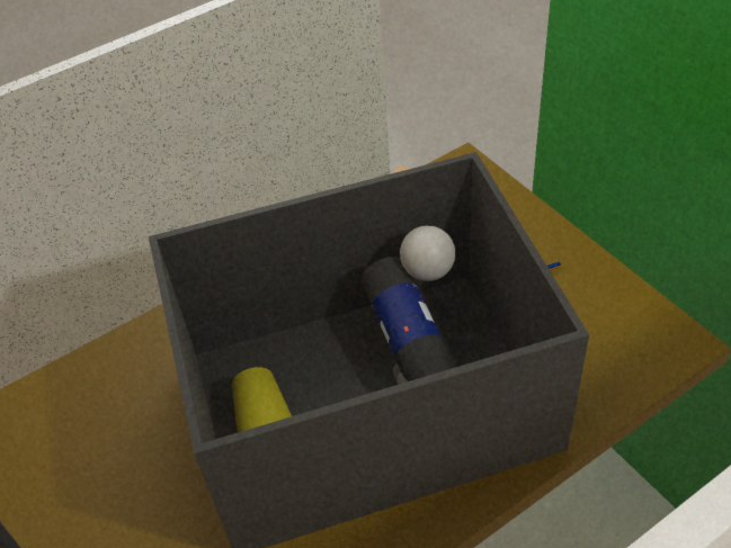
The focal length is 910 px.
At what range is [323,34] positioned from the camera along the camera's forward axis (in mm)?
1469

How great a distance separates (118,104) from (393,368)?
1.879 ft

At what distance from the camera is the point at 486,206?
1.089 metres

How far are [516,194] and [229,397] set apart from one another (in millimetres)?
530

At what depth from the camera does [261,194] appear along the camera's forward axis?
160.3 centimetres

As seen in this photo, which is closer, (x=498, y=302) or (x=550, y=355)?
(x=550, y=355)

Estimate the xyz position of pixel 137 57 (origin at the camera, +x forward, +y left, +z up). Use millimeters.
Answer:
(1296, 323, 307)

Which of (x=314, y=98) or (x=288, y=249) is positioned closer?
(x=288, y=249)

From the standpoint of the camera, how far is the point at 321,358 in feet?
3.852

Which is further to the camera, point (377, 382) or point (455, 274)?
point (455, 274)

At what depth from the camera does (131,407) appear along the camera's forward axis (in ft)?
3.761

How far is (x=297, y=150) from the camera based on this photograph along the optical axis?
159.0 cm

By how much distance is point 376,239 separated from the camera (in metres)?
1.140

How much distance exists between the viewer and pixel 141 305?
1.594 meters

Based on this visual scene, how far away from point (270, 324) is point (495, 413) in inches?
14.36

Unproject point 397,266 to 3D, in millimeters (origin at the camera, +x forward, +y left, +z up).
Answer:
(1099, -38, 10)

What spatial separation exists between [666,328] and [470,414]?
37.5 centimetres
